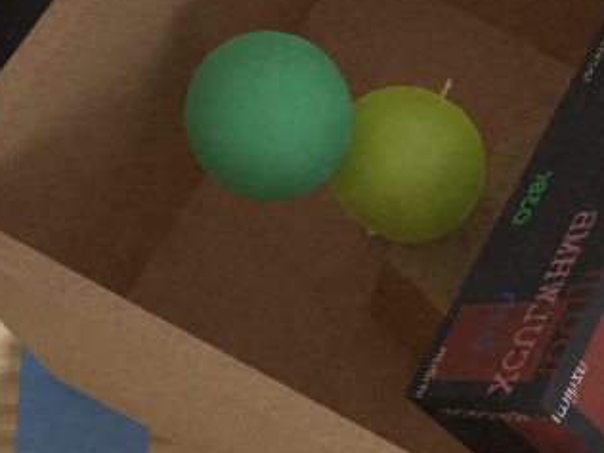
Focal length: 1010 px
What's the difference between how far the surface at (x=304, y=12) is and how far the surface at (x=35, y=327) is from the camera in cm? -> Something like 19.7 cm.
What's the range from the camera to the ball at (x=268, y=115) in cm? -> Looks like 36.7 cm.
camera to the surface at (x=547, y=299) distance pls
(Unit: cm) -> The depth is 32.7 cm.
In this picture, how far from the camera is the surface at (x=461, y=260) in cm? -> I'd say 44.0 cm.
How far is the ball at (x=268, y=115) away from the surface at (x=547, y=299) in cm? -> About 11.8 cm, straight-line.
what depth is the surface at (x=583, y=360) at
(Unit: cm) -> About 30.6 cm from the camera.
distance camera the surface at (x=291, y=222)
(Unit: cm) -> That's 53.9 cm.
What distance separates the surface at (x=304, y=12) from the surface at (x=583, y=360) in cm? -> I'd say 32.1 cm.
